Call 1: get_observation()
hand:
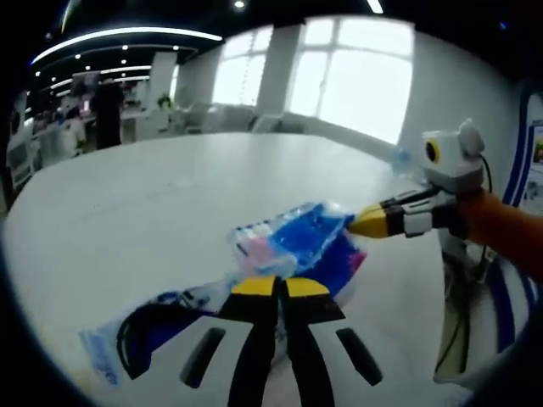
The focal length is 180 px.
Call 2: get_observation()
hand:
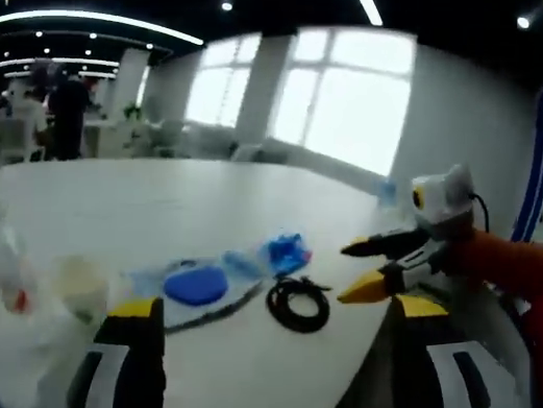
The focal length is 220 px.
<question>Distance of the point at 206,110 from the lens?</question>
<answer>384.1 centimetres from the camera.</answer>
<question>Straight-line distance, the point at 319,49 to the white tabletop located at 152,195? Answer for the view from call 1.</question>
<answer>282.8 centimetres or so.</answer>
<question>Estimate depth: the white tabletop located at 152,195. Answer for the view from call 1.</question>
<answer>31.9 centimetres, roughly.</answer>
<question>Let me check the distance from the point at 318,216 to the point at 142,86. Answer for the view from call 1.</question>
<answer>About 619.5 centimetres, straight-line.</answer>
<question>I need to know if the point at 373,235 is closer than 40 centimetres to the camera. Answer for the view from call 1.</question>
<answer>yes</answer>
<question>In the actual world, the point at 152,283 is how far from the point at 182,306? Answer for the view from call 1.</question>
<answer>About 6.8 centimetres, straight-line.</answer>
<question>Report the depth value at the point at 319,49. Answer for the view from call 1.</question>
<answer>Roughly 190.4 centimetres.</answer>
